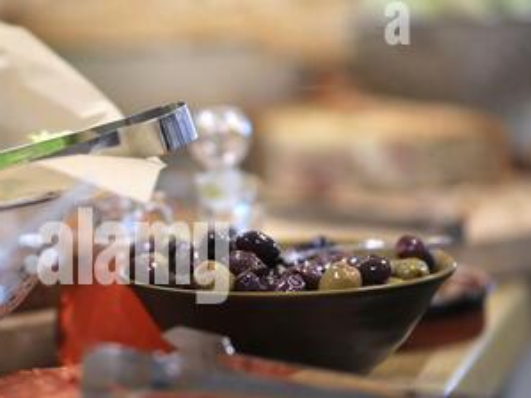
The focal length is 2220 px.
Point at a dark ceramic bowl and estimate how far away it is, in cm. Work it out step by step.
Position in the image: (306, 320)
Opposite edges: (150, 313), (416, 320)
Size in pixels = sqrt((416 - 150)^2 + (320 - 313)^2) = 266 px
Actual size ≈ 15.9 cm
Distance = focal length * actual size / size in pixels = 2220 * 15.9 / 266 = 132.7 cm
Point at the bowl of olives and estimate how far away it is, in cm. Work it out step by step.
Position in the image: (295, 292)
Opposite edges: (128, 281), (430, 299)
Size in pixels = sqrt((430 - 128)^2 + (299 - 281)^2) = 303 px
Actual size ≈ 18.2 cm
Distance = focal length * actual size / size in pixels = 2220 * 18.2 / 303 = 133.3 cm
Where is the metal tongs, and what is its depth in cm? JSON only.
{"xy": [224, 381], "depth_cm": 114.8}
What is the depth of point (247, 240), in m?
1.379
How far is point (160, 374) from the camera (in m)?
1.166
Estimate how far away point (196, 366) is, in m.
1.165
